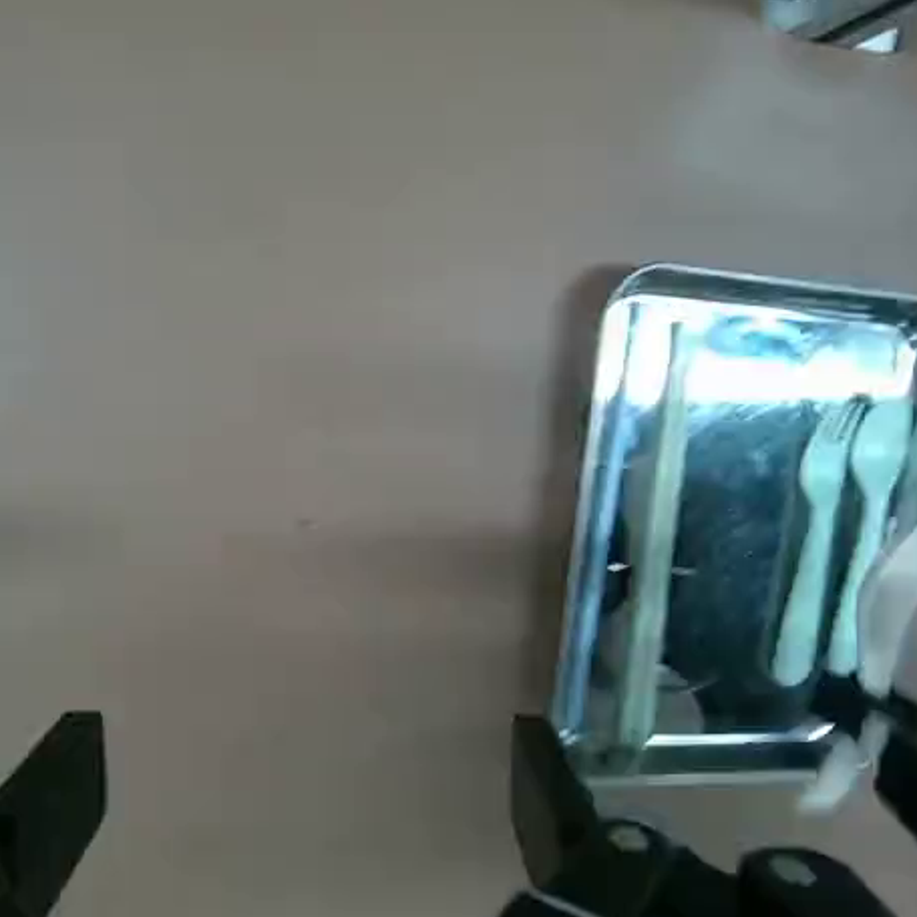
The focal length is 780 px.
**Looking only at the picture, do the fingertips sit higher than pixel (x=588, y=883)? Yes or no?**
yes

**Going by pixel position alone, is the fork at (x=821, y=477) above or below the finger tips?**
above

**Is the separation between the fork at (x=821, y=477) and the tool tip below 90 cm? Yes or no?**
yes

